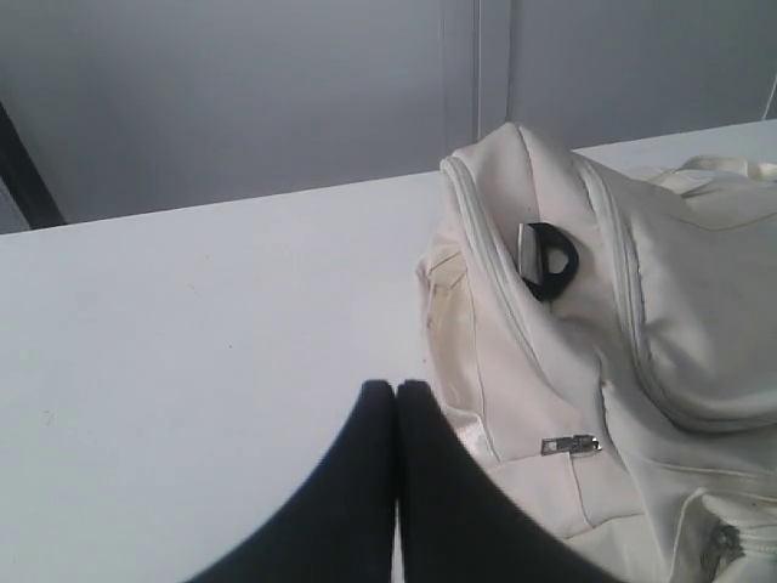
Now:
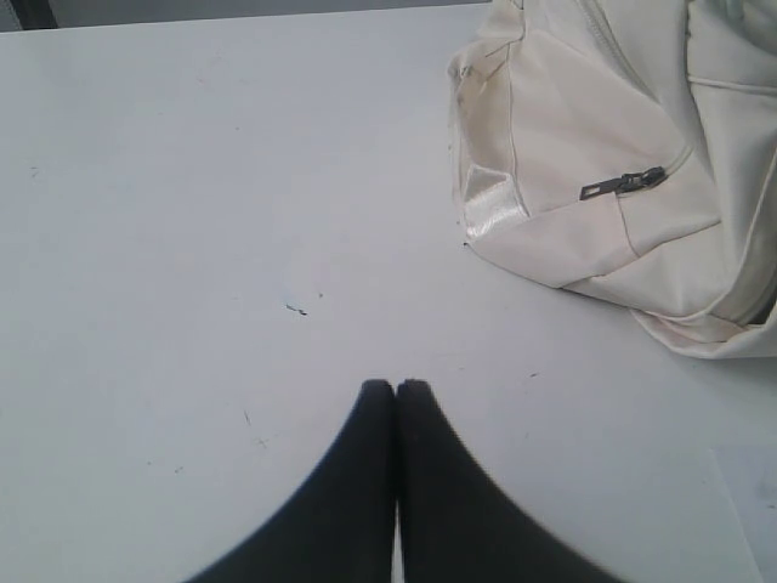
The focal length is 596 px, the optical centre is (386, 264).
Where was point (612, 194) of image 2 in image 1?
[567, 455]
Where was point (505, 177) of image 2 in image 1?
[475, 419]
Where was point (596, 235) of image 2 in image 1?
[557, 498]
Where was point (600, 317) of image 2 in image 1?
hidden
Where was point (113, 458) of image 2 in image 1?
out of view
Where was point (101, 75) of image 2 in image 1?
[99, 285]
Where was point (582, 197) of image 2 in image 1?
[542, 451]
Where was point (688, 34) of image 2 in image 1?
[604, 408]
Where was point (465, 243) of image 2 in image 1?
hidden
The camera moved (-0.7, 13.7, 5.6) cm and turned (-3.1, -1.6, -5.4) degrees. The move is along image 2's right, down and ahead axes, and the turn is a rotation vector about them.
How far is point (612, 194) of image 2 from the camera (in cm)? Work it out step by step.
Match in image 1: (567, 455)
Lens distortion: small
With the camera's turn undone = (567, 455) rotated by (3.1, 1.6, 5.4) degrees = (565, 438)
Parallax in y = 438 − 194 = 244 px
Pixels from centre = 438 − 264 = 174 px
Depth = (focal length × move down − pixels from centre × move ahead) / parallax = (596 × 13.7 − 174 × 5.6) / 244 = (8165.2 − 974.4) / 244 = 7190.8 / 244 = 29.5 cm
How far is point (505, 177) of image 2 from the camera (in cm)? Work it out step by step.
Match in image 1: (475, 419)
Lens distortion: small
With the camera's turn undone = (475, 419) rotated by (3.1, 1.6, 5.4) degrees = (477, 394)
Parallax in y = 394 − 177 = 217 px
Pixels from centre = 394 − 264 = 130 px
Depth = (focal length × move down − pixels from centre × move ahead) / parallax = (596 × 13.7 − 130 × 5.6) / 217 = (8165.2 − 728) / 217 = 7437.2 / 217 = 34.3 cm
